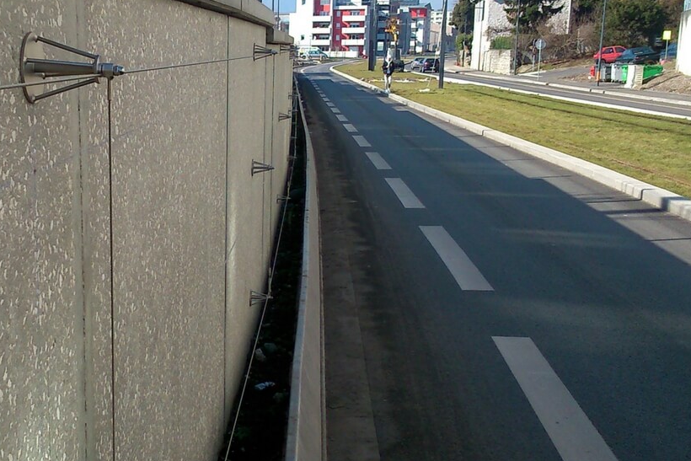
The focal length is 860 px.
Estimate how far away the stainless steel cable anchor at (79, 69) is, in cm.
203.1
